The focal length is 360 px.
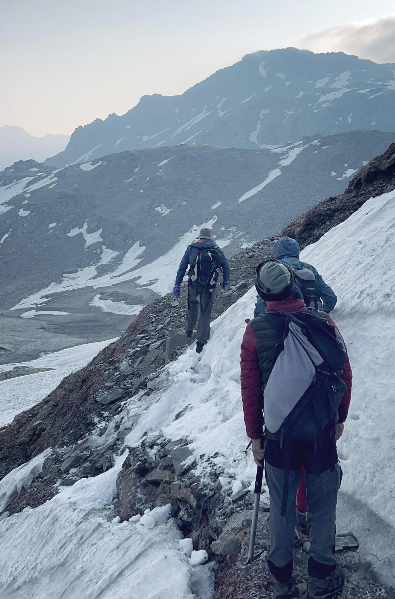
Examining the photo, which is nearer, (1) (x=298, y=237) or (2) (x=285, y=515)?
(2) (x=285, y=515)

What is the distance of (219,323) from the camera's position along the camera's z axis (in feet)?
27.8

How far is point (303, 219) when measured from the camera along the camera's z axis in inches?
550

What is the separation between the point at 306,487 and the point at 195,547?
186 cm

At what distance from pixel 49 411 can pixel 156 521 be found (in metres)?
7.59

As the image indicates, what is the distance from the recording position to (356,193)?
1199 centimetres

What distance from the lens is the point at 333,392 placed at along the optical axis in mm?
2645

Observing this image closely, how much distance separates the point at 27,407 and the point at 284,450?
15186mm

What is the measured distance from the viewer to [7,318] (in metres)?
44.2

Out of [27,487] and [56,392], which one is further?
[56,392]

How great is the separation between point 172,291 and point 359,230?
14.4ft

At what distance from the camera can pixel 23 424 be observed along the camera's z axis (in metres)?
11.3

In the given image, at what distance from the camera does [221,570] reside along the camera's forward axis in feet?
11.2

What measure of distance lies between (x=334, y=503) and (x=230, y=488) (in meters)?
1.64

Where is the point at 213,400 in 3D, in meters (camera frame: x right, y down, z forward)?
(0.27, 1.69, 6.06)

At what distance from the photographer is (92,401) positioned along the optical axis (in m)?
8.90

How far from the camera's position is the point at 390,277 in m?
5.30

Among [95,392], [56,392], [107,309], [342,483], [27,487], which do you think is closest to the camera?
[342,483]

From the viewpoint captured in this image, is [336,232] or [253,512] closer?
[253,512]

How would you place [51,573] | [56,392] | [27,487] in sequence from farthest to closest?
[56,392] > [27,487] > [51,573]

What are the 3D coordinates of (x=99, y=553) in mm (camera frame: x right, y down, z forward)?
(-1186, 3068, 4355)

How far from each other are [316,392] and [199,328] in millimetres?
5408

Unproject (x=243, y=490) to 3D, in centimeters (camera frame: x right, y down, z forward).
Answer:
(51, 211, 398)
